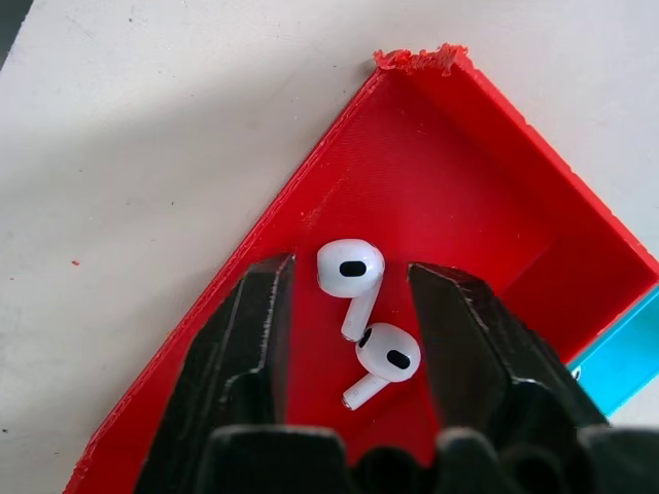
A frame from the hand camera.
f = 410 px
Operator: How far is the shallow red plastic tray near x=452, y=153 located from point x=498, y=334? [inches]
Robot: 2.0
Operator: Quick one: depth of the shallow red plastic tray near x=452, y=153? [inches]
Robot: 4.1
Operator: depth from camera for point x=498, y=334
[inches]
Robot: 2.8
